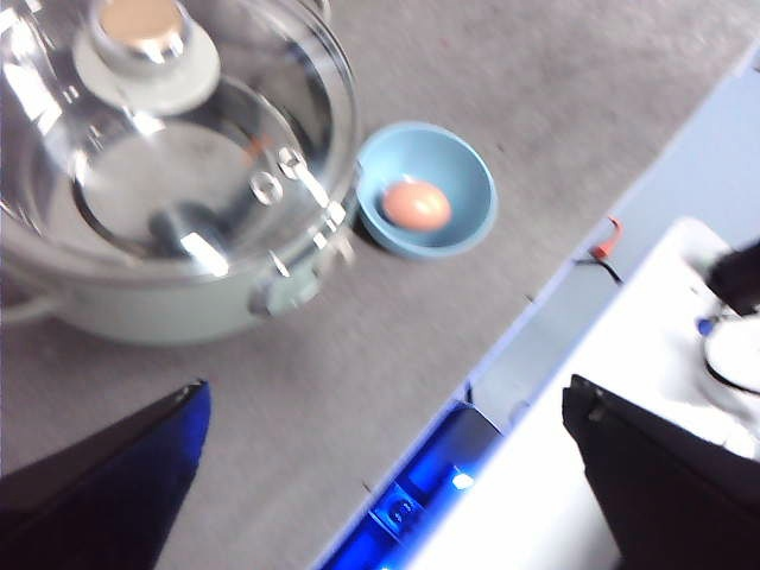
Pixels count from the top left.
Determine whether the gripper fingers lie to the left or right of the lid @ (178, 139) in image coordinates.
Right
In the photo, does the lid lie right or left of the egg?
Left
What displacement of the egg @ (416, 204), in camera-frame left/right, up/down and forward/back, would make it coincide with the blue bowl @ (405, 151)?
0.3 inches left / 1.8 inches up / 0.3 inches forward
